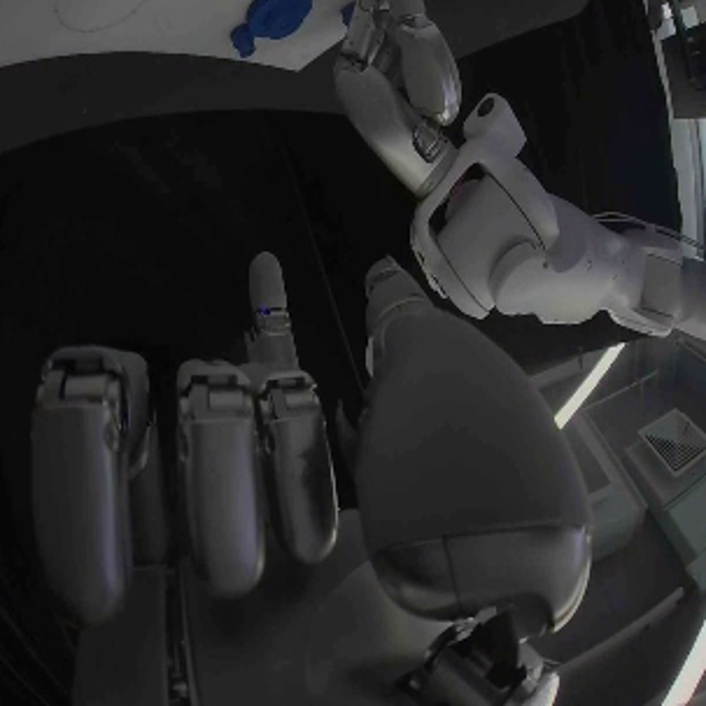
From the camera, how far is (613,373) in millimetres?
2172

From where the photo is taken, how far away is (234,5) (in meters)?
0.18

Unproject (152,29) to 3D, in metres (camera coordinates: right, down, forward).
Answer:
(-0.151, -0.195, 0.153)

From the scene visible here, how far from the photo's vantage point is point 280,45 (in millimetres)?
279

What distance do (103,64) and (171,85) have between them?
0.10 meters

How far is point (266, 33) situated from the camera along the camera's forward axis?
217 millimetres

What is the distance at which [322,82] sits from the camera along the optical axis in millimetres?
445

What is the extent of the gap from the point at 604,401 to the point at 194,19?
10.310 feet

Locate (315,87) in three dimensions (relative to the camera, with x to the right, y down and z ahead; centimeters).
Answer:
(-6.1, -36.2, 45.1)

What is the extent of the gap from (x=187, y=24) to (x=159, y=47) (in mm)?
30

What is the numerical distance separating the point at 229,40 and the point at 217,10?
50 mm

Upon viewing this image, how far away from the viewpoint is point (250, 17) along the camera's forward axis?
196 mm

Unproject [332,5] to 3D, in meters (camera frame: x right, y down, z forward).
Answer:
(-0.019, -0.288, 0.243)

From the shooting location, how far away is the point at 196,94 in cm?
28.8

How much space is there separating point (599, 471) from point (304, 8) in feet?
9.62

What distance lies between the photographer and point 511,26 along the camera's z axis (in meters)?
0.43

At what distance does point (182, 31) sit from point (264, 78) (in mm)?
188

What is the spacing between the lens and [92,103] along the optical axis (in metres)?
0.18
